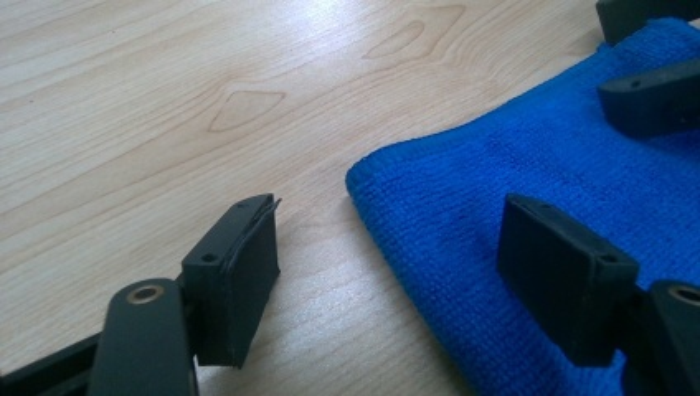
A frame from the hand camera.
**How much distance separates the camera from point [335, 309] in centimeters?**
about 10 cm

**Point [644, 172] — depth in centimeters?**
about 10 cm

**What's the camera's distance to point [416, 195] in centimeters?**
about 9 cm

